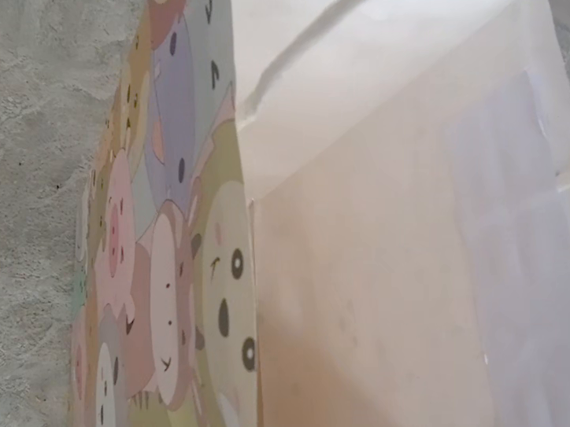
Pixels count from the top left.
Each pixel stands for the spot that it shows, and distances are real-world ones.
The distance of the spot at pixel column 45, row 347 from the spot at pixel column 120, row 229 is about 160mm.
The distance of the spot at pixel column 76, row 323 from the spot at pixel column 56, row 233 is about 67mm.
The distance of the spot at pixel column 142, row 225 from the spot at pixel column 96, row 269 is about 96mm.
